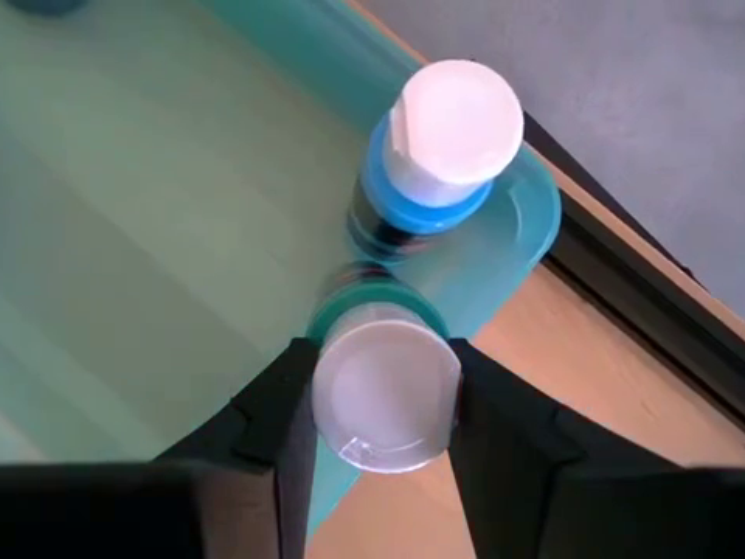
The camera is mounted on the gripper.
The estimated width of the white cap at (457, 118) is 1.2 inches.
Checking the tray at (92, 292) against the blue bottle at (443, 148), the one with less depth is the blue bottle.
